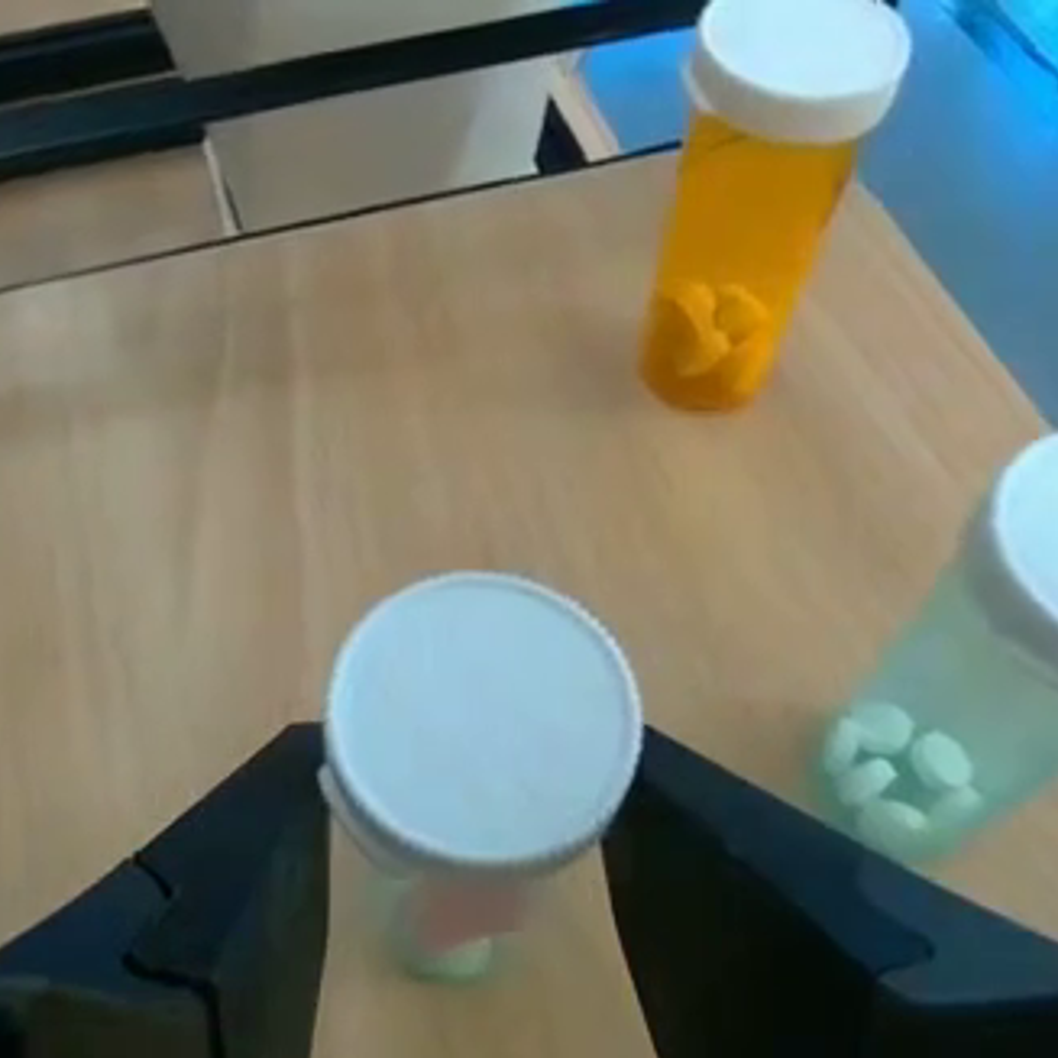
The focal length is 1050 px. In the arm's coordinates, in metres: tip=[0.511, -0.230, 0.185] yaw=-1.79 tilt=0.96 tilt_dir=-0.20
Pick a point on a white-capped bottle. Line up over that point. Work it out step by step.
White-capped bottle: pixel (480, 726)
Going straight down, the gripper lands at: (482, 761)
Offset right in the picture ≈ -0.002 m
Offset up in the picture ≈ -0.007 m (as if seen from straight overhead; perspective puts the point's pixel above the landing spot)
Picture right, in the arm's axes = (cos(yaw), sin(yaw)) = (cos(-1.79), sin(-1.79)) = (-0.217, -0.976)
Picture up, in the arm's axes = (-sin(yaw), cos(yaw)) = (0.976, -0.217)
Move = offset right × picture right + offset up × picture up = -0.002 × (-0.217, -0.976) + (-0.007) × (0.976, -0.217) = (-0.006, 0.003) m
New position = tip + move = (0.511, -0.230) + (-0.006, 0.003) = (0.505, -0.227) m
Distance to move = √((-0.006)² + 0.003²) = 0.007 m
Lined up already (within 0.02 m)? 0.007 < 0.02, so yes
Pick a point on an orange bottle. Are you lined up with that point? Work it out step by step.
Orange bottle: pixel (742, 198)
Going straight down, the gripper lands at: (482, 761)
Offset right in the picture ≈ 0.040 m
Offset up in the picture ≈ 0.080 m
Picture right, in the arm's axes = (cos(yaw), sin(yaw)) = (cos(-1.79), sin(-1.79)) = (-0.217, -0.976)
Picture up, in the arm's axes = (-sin(yaw), cos(yaw)) = (0.976, -0.217)
Move = offset right × picture right + offset up × picture up = 0.040 × (-0.217, -0.976) + 0.080 × (0.976, -0.217) = (0.069, -0.056) m
New position = tip + move = (0.511, -0.230) + (0.069, -0.056) = (0.580, -0.286) m
Distance to move = √(0.069² + (-0.056)²) = 0.089 m
Lined up (within 0.02 m)? 0.089 ≥ 0.02, so no
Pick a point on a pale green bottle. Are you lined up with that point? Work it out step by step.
Pale green bottle: pixel (1033, 658)
Going straight down, the gripper lands at: (482, 761)
Offset right in the picture ≈ 0.046 m
Offset up in the picture ≈ -0.001 m
Picture right, in the arm's axes = (cos(yaw), sin(yaw)) = (cos(-1.79), sin(-1.79)) = (-0.217, -0.976)
Picture up, in the arm's axes = (-sin(yaw), cos(yaw)) = (0.976, -0.217)
Move = offset right × picture right + offset up × picture up = 0.046 × (-0.217, -0.976) + (-0.001) × (0.976, -0.217) = (-0.011, -0.045) m
New position = tip + move = (0.511, -0.230) + (-0.011, -0.045) = (0.500, -0.275) m
Distance to move = √((-0.011)² + (-0.045)²) = 0.046 m
Lined up (within 0.02 m)? 0.046 ≥ 0.02, so no
